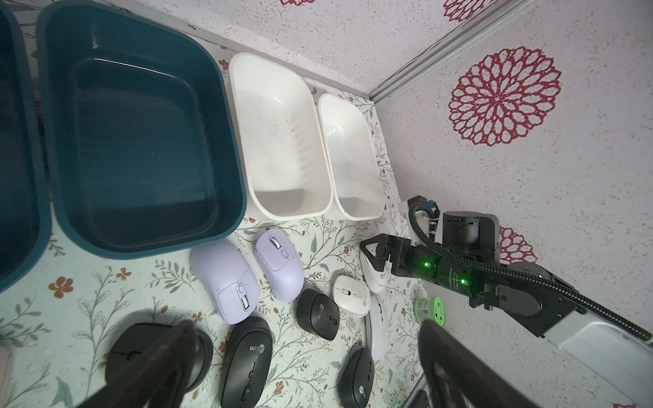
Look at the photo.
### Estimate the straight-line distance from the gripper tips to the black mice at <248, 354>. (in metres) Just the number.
0.235

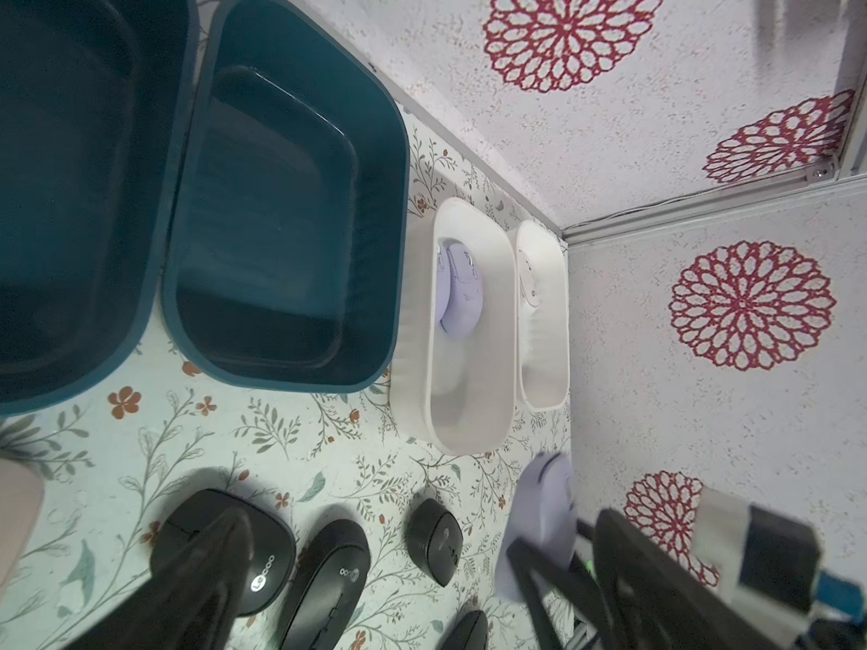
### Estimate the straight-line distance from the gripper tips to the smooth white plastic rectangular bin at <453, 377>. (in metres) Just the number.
0.359

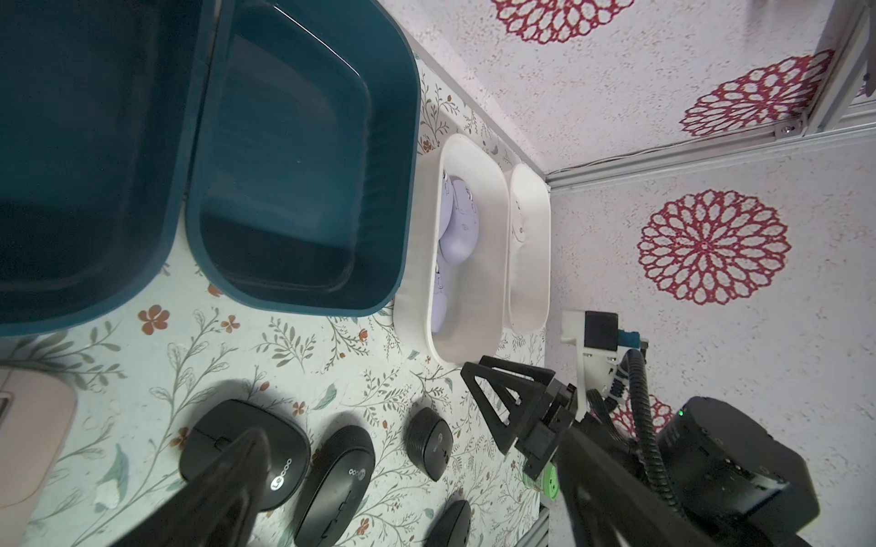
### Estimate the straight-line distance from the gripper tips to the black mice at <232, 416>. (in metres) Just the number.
0.184

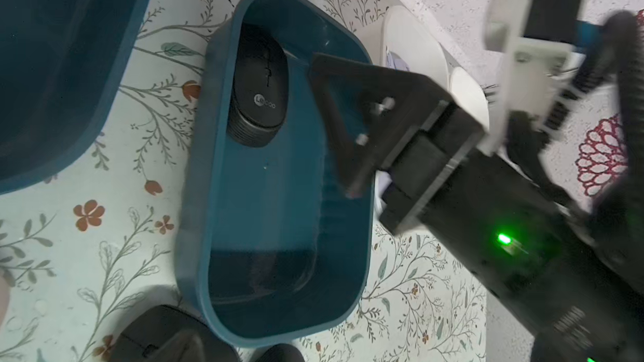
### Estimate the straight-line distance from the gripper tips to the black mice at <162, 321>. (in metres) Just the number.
0.201

